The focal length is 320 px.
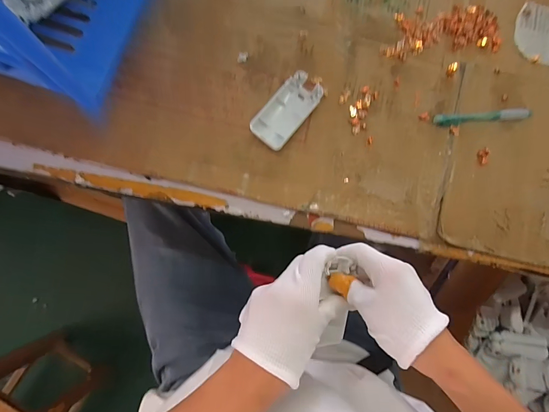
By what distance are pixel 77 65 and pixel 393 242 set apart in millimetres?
407

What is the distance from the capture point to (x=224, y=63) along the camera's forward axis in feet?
1.33

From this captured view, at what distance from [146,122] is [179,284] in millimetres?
249

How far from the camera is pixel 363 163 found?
396 millimetres

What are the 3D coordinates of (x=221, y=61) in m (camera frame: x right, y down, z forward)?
(-0.065, -0.180, 0.406)

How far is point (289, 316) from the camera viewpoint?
0.902ft

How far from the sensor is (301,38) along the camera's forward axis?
1.338 feet

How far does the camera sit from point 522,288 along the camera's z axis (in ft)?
1.98

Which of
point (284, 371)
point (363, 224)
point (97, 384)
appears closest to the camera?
point (284, 371)

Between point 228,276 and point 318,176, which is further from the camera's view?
point 228,276

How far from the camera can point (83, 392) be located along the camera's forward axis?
98.9cm

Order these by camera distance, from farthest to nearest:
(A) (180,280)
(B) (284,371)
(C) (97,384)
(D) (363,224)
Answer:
(C) (97,384), (A) (180,280), (D) (363,224), (B) (284,371)

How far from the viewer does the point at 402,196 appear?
392 mm

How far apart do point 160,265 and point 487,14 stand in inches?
22.93

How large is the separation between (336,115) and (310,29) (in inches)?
4.64

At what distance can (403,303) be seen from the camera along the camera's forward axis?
0.28m

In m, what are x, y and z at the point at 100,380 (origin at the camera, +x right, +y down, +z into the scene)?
(-0.536, 0.539, 1.030)

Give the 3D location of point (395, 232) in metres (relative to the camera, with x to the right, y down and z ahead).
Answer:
(0.148, 0.033, 0.389)

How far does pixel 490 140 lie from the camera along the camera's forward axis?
0.40 m

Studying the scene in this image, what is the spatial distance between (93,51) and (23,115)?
0.365 feet

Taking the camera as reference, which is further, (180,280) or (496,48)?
(180,280)

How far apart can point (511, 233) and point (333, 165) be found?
0.779 feet

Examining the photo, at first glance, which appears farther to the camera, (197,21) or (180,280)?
(180,280)
